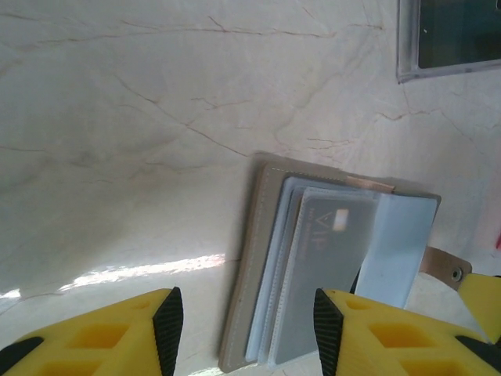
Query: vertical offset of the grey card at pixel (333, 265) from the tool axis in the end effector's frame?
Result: Shift 4 centimeters down.
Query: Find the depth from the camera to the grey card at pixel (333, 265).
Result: About 17 centimeters.
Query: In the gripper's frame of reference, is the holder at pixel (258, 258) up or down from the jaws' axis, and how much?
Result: Move 2 centimeters down.
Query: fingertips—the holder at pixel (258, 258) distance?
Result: Something like 5 centimeters.
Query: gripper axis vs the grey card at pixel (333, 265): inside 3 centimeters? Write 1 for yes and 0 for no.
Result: 0
